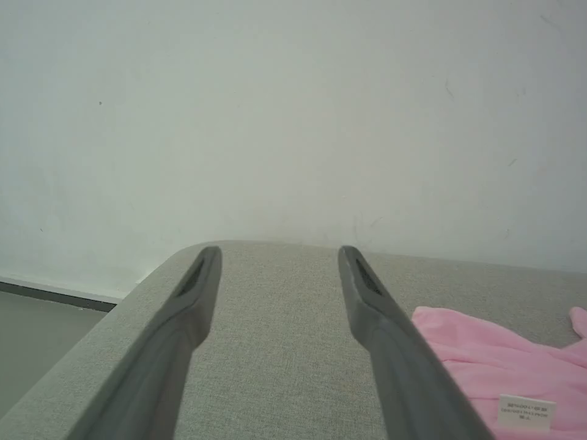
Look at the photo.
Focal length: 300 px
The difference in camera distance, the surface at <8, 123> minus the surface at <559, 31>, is two hundred fifty-three millimetres.
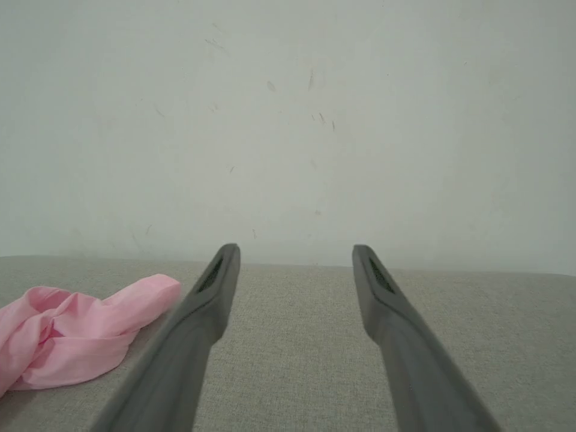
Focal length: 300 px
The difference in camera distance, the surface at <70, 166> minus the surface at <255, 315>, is two hundred fifty-four millimetres.
